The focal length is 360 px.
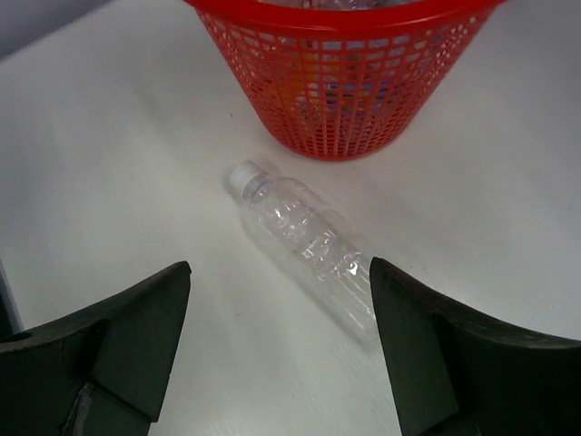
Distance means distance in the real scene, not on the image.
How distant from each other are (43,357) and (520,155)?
1.338ft

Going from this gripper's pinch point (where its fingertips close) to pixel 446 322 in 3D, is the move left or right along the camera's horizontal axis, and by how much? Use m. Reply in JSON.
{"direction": "right", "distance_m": 0.041}

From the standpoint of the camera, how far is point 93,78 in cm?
43.4

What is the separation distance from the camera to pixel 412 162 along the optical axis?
0.362m

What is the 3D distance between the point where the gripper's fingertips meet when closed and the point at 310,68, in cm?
12.2

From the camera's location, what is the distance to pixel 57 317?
35.3 cm

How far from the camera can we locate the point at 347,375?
31.1 cm

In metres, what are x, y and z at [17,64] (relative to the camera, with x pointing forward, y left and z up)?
(0.454, 0.351, 0.200)

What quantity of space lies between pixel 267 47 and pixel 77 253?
30.2 centimetres

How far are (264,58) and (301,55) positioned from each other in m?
0.029

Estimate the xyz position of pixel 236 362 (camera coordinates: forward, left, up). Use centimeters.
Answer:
(32.4, 5.0, -12.9)

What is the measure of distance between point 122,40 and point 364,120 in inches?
14.01

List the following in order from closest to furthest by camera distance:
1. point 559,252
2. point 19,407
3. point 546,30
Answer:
point 19,407 → point 559,252 → point 546,30

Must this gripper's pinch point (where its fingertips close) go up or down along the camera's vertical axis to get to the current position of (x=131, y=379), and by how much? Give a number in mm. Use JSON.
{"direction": "down", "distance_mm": 23}

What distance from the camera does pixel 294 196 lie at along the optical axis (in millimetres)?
328

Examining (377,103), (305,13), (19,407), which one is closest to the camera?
(19,407)

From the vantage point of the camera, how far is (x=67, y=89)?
43.3 centimetres

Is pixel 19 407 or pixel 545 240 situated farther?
pixel 545 240

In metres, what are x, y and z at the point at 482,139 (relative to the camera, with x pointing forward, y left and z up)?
(0.362, -0.194, 0.083)

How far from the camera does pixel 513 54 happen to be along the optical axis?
387 mm

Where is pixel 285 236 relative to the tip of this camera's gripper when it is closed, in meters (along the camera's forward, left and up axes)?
(0.194, 0.001, 0.004)

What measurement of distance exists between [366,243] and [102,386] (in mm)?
285

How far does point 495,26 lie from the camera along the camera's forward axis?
15.73 inches

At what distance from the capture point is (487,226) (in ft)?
1.104

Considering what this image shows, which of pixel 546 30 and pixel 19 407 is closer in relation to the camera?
pixel 19 407

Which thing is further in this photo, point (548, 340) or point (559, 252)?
point (559, 252)

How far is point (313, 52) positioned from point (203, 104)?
254 mm
